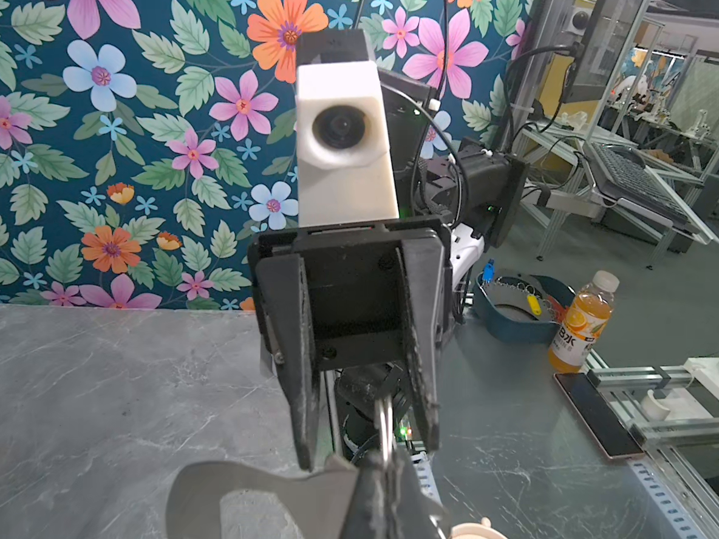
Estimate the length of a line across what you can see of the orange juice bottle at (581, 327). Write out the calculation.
True span: about 20.6 cm
Edge pixels: (558, 371), (610, 273)
Apparent span = sqrt((610 - 558)^2 + (371 - 273)^2) = 111 px
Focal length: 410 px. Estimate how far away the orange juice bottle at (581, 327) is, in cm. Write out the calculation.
Depth = focal length * true span / apparent span = 410 * 20.6 / 111 = 76.1 cm
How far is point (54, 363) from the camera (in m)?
0.566
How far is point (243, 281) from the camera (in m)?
0.782
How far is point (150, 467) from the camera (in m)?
0.482
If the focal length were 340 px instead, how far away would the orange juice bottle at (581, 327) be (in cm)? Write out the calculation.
Depth = focal length * true span / apparent span = 340 * 20.6 / 111 = 63.1 cm
